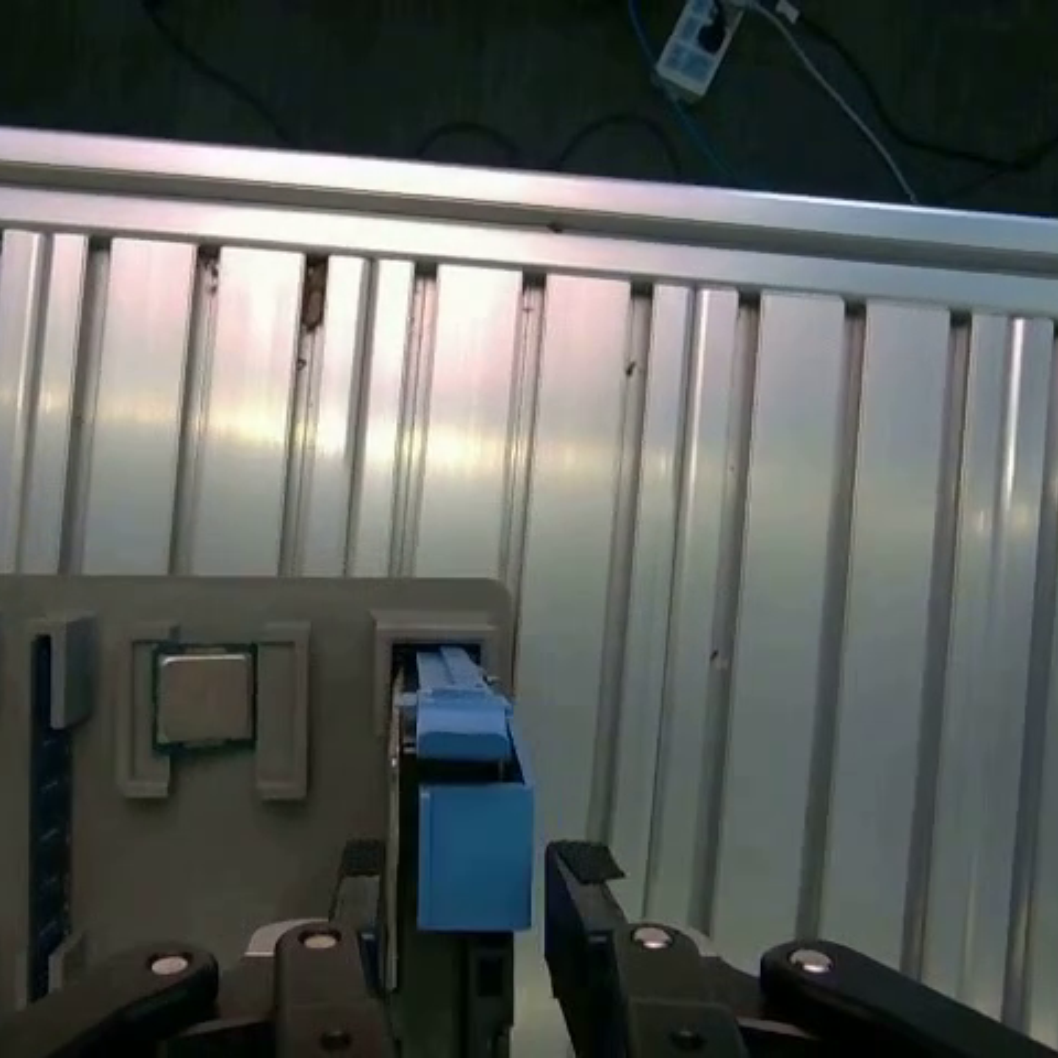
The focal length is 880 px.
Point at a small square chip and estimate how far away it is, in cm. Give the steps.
Location: (206, 699)
Edge pixels: (157, 697), (252, 697)
Apparent size = 252 - 157 = 95 px
True size: about 3.2 cm
Depth = focal length * true size / apparent size = 880 * 3.2 / 95 = 29.6 cm
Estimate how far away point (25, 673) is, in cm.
30.7
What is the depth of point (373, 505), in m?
0.317
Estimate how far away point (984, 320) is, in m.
0.322
